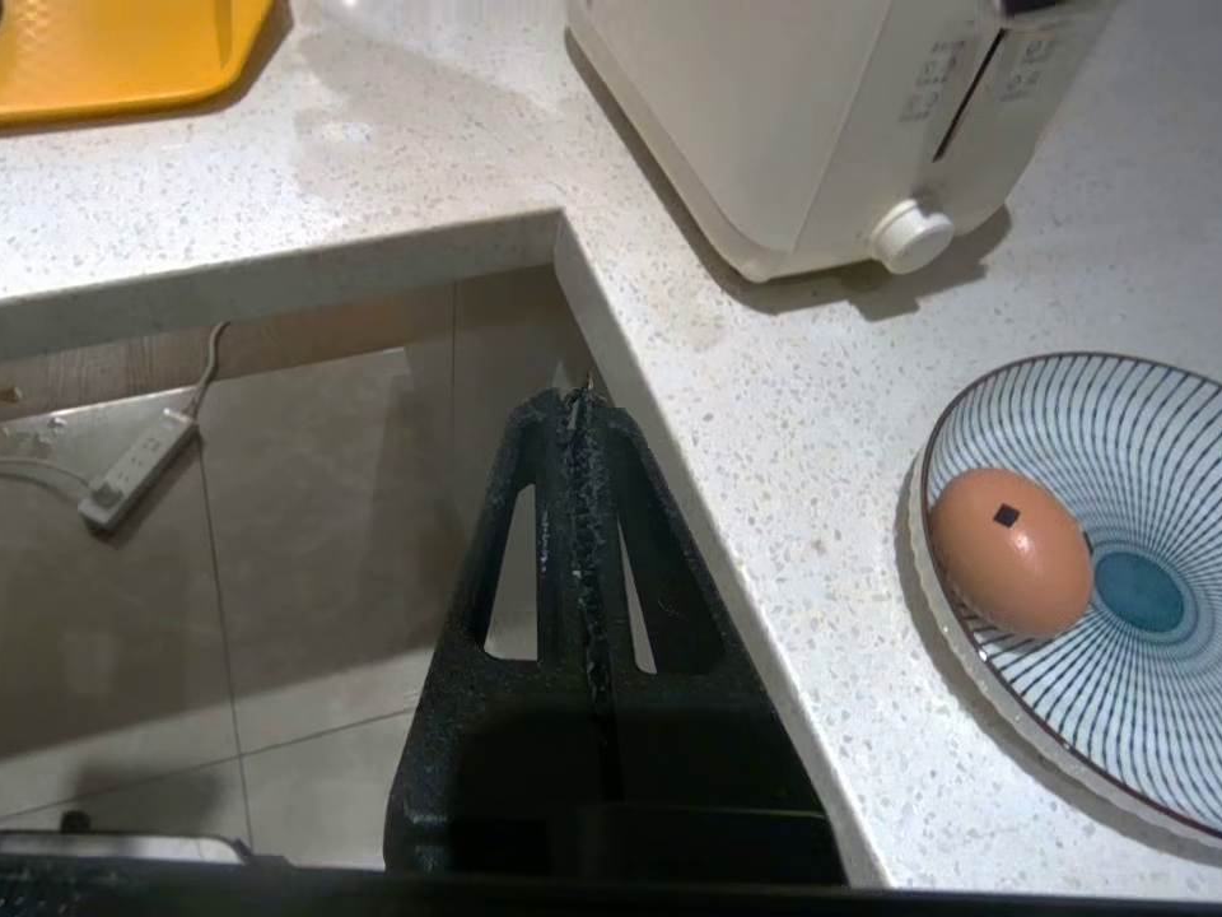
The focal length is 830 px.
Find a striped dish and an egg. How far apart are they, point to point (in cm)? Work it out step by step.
Striped dish: at (1172, 508), depth: about 30.6 cm
Egg: at (1008, 549), depth: about 25.5 cm
Offset across the image: about 9.3 cm
Depth offset = 30.6 - 25.5 = 5.1 cm
Straight-line distance = sqrt(offset across the image^2 + depth offset^2) = sqrt(9.3^2 + 5.1^2) = 10.6 cm
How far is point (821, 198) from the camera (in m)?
0.302
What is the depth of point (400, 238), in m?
0.374
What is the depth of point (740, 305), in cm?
35.9
